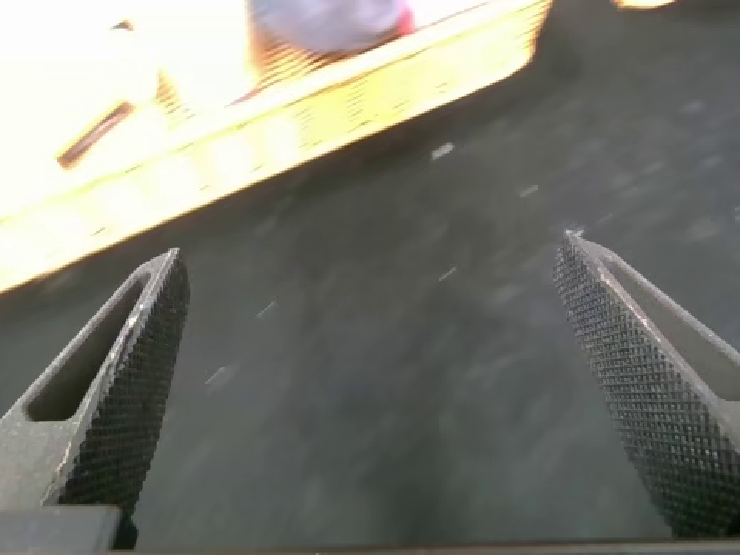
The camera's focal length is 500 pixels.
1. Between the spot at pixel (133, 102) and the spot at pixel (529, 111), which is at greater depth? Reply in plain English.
The spot at pixel (529, 111), by depth.
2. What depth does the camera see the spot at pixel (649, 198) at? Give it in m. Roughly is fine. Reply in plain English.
0.30 meters or so.
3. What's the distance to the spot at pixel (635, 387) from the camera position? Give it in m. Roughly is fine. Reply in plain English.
Maybe 0.09 meters.
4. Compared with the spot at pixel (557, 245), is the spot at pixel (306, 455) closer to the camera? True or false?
True.
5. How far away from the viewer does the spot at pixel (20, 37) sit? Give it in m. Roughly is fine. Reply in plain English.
0.26 meters from the camera.
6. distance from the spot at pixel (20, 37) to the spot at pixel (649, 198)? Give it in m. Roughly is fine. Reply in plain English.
It's about 0.37 meters.
